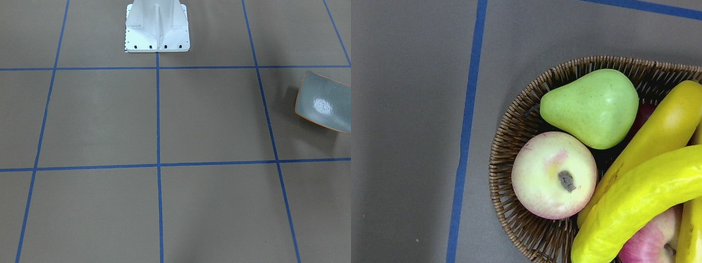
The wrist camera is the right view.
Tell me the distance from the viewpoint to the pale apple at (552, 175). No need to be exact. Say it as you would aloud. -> Twenty-six centimetres.
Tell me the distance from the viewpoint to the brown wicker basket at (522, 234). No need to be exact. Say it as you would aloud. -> Thirty-one centimetres.
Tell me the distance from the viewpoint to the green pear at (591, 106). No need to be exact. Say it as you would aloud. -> Twenty-seven centimetres.
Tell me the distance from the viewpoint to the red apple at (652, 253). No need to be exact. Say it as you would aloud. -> Twenty-seven centimetres.
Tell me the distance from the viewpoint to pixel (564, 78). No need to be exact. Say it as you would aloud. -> Thirty-one centimetres.
